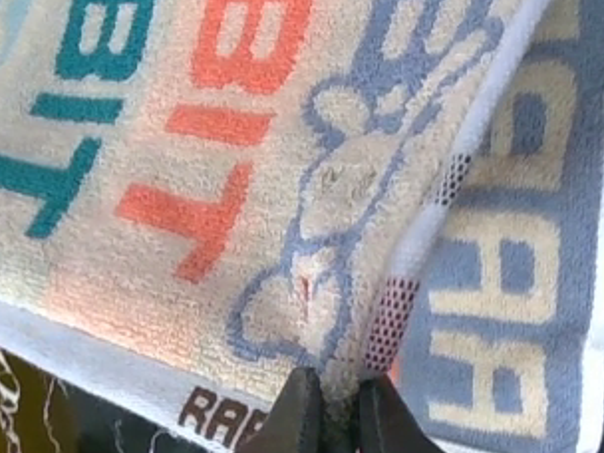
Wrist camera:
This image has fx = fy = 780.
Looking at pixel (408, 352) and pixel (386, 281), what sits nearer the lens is pixel (386, 281).
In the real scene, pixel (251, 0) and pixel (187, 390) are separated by 111 mm, point to point.
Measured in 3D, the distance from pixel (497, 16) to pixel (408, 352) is 119 mm.
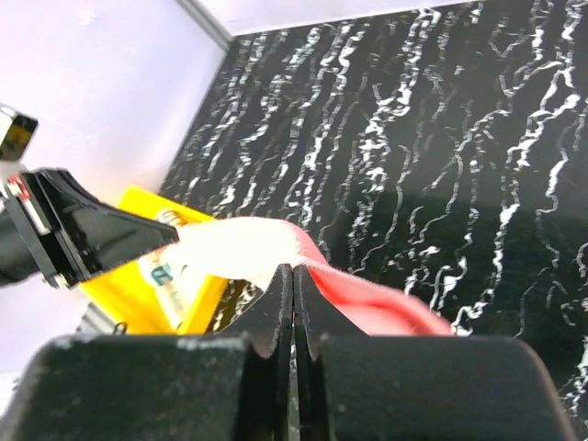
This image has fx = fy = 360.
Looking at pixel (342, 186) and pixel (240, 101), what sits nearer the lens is pixel (342, 186).
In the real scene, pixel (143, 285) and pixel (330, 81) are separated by 557 mm, point to point.
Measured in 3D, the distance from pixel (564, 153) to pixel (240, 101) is 618 mm.
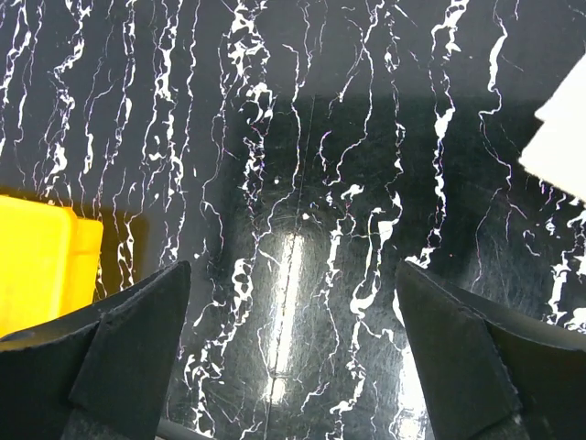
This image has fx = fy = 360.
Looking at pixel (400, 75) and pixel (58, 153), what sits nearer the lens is pixel (400, 75).
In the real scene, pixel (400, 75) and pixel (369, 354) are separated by 265 mm, point to point.
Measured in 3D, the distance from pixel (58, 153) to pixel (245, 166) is 290 mm.
